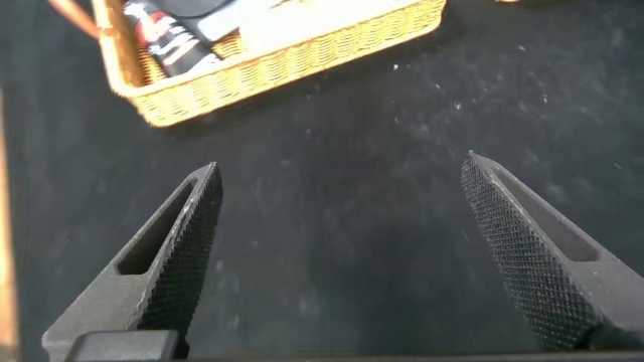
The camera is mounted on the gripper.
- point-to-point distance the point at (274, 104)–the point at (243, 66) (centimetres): 6.3
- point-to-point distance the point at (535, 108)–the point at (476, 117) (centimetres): 7.2
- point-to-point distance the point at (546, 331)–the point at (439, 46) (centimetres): 40.9
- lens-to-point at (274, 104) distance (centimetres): 39.9
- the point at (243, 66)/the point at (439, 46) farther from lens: point at (439, 46)
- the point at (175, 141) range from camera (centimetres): 38.8
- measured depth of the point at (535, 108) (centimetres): 38.1
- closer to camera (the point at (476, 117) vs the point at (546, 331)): point at (546, 331)
